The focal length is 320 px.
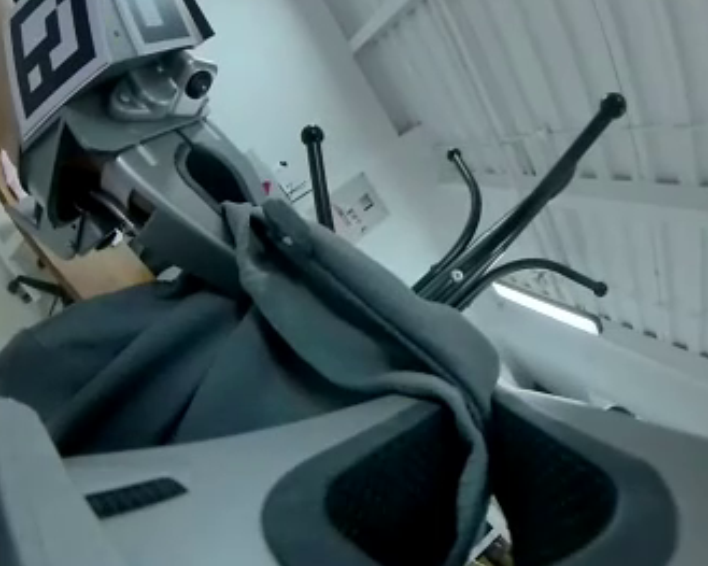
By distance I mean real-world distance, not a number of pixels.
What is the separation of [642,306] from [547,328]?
141.9 cm

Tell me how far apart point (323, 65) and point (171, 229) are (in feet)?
10.21

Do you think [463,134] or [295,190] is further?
[295,190]

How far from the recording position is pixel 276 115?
8.802 feet

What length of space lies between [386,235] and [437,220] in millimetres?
587

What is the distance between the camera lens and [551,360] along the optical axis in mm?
3117

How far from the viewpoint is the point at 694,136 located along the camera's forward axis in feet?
2.57

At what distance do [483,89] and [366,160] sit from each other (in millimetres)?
1401

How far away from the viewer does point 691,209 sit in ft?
2.90

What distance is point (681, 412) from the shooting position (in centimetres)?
179.5

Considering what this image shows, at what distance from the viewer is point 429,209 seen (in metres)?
3.21

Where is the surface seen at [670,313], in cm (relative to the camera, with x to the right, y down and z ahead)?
(216.2, 32.3, 160.0)

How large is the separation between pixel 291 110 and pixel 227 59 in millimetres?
715

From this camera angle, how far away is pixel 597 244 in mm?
1854

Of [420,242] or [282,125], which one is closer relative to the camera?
[282,125]

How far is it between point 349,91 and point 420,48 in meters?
0.87

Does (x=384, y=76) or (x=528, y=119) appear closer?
(x=528, y=119)

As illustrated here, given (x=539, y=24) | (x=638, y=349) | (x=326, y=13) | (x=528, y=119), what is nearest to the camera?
(x=539, y=24)

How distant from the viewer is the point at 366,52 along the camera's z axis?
2.64 meters

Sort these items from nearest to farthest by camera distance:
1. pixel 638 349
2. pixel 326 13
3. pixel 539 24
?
1. pixel 539 24
2. pixel 638 349
3. pixel 326 13

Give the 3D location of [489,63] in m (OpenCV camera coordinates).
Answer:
(0.755, -1.350, 1.586)

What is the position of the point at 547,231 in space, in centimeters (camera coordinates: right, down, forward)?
(154.5, -39.1, 228.6)

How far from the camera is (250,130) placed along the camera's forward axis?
2682 mm
